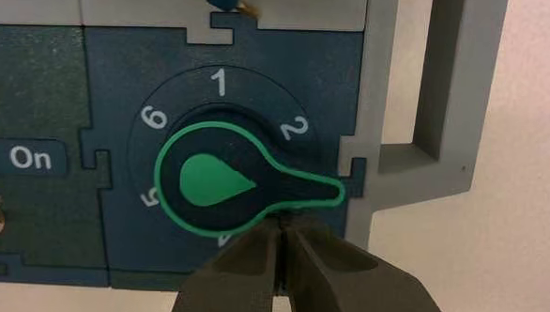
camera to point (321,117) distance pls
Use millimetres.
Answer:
148 millimetres
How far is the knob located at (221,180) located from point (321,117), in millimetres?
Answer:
45 millimetres
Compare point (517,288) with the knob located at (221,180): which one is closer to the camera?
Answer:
the knob located at (221,180)
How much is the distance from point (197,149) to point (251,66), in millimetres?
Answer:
36 millimetres
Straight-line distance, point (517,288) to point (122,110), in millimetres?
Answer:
275 millimetres
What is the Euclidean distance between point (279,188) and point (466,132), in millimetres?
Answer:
73 millimetres
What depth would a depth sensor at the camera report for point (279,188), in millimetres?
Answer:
139 millimetres
